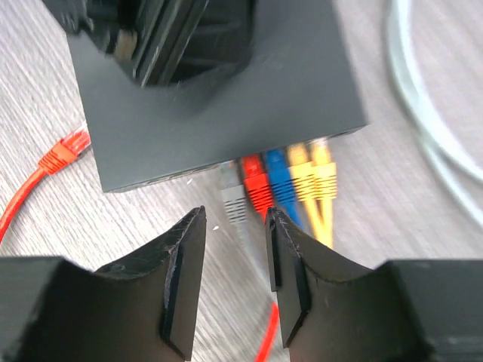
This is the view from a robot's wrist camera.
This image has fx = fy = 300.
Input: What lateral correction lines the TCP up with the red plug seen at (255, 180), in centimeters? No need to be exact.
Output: 1 cm right
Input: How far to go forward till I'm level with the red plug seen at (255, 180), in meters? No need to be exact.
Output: 0.03 m
